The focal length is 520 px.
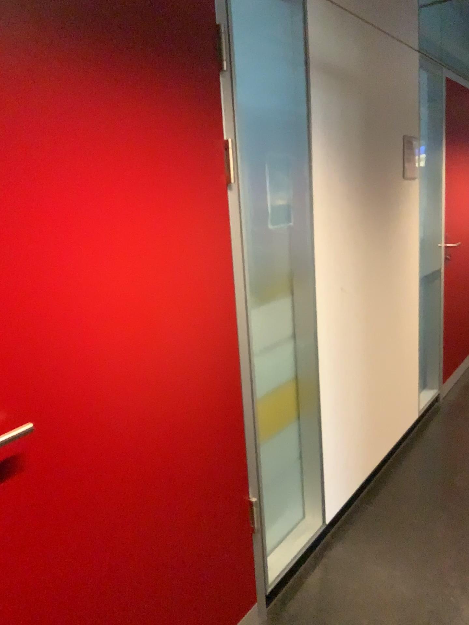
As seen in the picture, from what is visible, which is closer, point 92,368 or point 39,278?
point 39,278

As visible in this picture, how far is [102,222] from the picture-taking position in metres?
1.18

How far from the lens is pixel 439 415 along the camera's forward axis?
3428 millimetres

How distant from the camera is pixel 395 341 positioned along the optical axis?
2846 millimetres

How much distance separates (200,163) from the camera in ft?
4.70

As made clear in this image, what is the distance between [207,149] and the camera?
146 centimetres

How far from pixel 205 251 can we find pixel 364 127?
124cm

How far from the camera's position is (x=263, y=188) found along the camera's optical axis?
1.99 metres

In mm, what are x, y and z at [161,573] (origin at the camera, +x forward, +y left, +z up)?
(1402, 193, -717)

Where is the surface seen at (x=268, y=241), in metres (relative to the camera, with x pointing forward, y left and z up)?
(1.99, -0.13, 0.24)

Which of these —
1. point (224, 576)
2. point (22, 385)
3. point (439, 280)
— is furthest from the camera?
point (439, 280)

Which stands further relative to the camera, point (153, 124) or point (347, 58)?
point (347, 58)

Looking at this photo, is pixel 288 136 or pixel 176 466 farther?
pixel 288 136

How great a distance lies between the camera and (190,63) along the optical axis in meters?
1.37

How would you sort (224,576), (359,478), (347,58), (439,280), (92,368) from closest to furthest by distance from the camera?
(92,368) < (224,576) < (347,58) < (359,478) < (439,280)

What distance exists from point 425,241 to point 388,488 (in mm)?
1595

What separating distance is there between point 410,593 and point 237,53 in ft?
6.48

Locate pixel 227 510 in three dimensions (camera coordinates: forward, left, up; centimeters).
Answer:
(165, 2, -64)

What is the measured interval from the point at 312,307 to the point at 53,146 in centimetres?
122

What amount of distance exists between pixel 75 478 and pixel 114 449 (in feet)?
0.38

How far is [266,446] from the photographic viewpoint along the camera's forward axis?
6.52ft

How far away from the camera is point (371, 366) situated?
256cm

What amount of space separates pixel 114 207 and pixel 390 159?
5.95 feet
